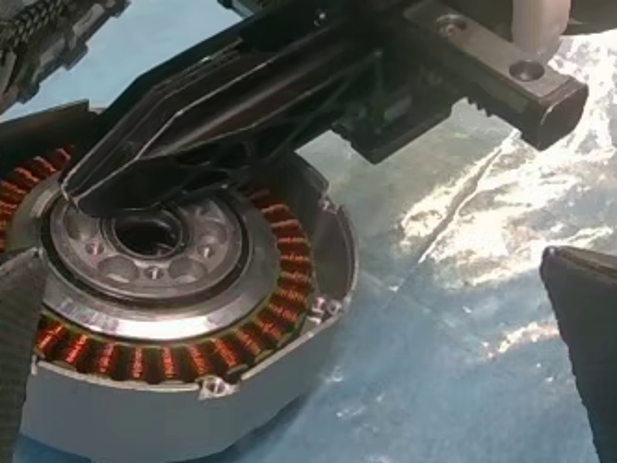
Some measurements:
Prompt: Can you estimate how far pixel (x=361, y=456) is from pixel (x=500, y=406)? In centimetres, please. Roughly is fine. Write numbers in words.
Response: four centimetres

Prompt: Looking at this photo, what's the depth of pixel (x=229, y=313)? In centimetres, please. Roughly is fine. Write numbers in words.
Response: fifteen centimetres

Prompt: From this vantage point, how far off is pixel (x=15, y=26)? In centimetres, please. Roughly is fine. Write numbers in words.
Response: thirteen centimetres

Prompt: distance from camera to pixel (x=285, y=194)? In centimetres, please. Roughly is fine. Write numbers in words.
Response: eighteen centimetres

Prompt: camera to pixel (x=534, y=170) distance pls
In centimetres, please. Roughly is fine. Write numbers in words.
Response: twenty-eight centimetres

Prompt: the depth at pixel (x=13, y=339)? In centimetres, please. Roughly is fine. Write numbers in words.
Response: nine centimetres

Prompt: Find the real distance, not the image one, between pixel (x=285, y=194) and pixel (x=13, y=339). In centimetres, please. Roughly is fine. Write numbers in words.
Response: ten centimetres

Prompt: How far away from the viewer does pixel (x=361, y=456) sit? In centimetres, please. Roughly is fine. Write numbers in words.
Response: seventeen centimetres

